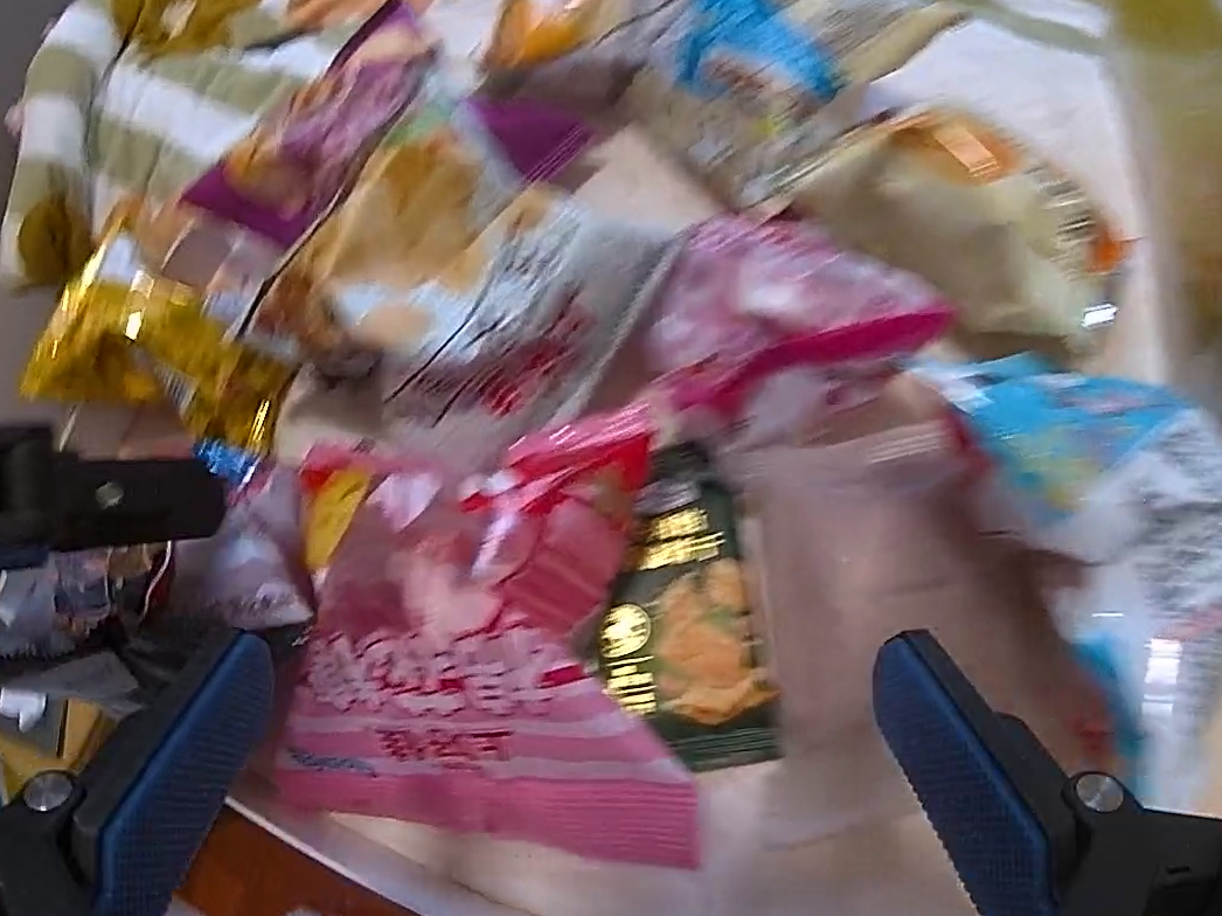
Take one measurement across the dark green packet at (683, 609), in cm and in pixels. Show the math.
True size ≈ 4.5 cm
Edge pixels: (596, 629), (750, 595)
Apparent size = √((750 − 596)² + (629 − 595)²) = 158 px
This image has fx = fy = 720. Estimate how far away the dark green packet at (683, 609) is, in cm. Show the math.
Depth = focal length × true size ÷ apparent size = 720 × 4.5 ÷ 158 = 20.5 cm
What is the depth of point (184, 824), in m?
0.074
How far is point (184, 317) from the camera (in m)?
0.238
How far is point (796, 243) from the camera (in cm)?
20.6
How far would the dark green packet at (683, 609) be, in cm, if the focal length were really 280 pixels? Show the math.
Depth = focal length × true size ÷ apparent size = 280 × 4.5 ÷ 158 = 8.0 cm
